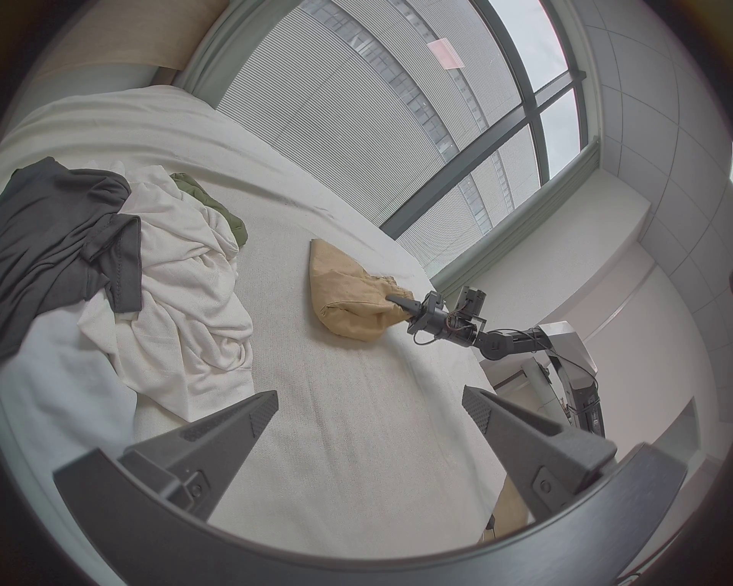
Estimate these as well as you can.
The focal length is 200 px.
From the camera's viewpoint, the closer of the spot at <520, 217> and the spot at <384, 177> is the spot at <384, 177>.
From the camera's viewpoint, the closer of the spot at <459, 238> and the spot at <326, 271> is the spot at <326, 271>.
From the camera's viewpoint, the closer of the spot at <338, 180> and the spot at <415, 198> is the spot at <338, 180>.
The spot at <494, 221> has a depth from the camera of 1.58 metres.
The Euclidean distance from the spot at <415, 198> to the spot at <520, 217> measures 1.08 metres.
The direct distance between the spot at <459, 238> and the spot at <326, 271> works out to 1.63 metres.
